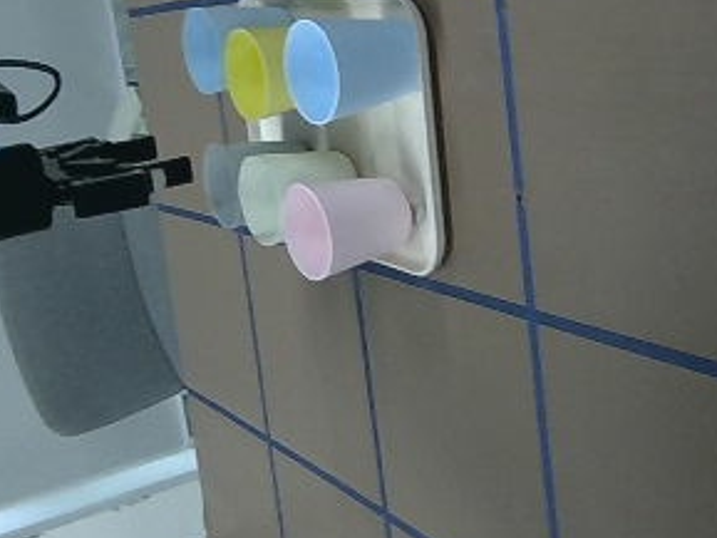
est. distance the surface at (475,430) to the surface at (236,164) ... 31.7 cm
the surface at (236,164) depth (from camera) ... 102.5 cm
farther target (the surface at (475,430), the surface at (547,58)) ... The surface at (475,430)
